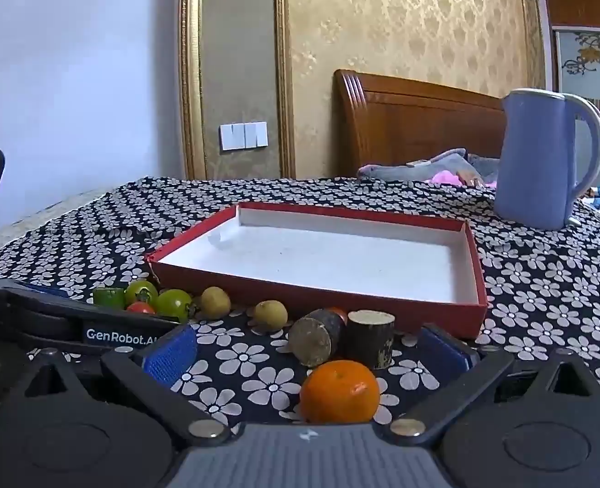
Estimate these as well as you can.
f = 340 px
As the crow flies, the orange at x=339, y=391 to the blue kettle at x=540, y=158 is 51.7 centimetres.
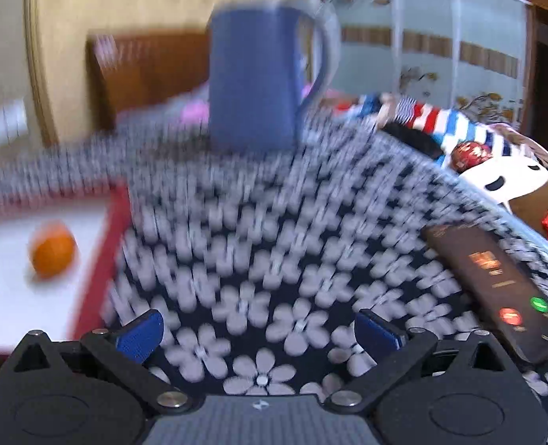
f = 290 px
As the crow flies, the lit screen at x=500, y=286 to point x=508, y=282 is 1.2 centimetres.
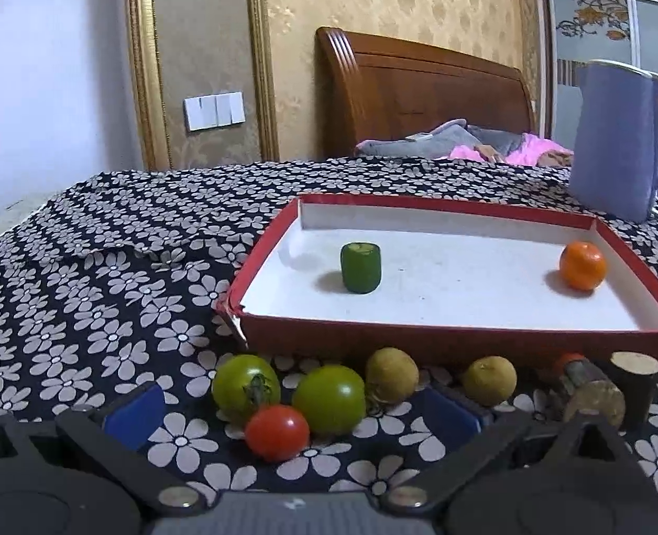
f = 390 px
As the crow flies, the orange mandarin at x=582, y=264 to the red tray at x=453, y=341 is 16.2 centimetres.
